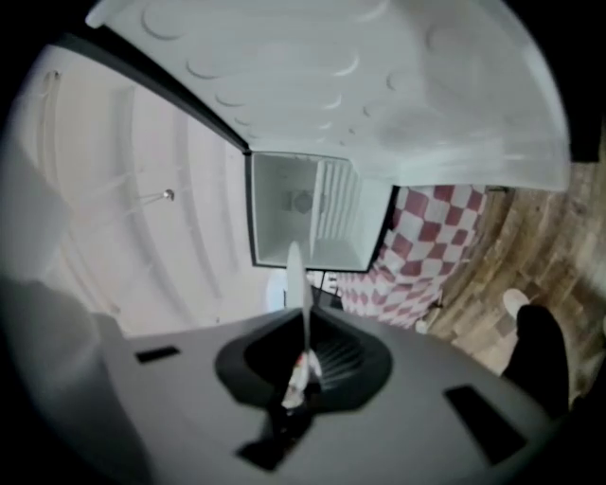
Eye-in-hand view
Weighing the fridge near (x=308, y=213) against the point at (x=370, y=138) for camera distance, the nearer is the point at (x=370, y=138).
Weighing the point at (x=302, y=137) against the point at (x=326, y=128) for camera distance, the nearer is the point at (x=326, y=128).
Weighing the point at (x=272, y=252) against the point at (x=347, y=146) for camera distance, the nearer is the point at (x=347, y=146).
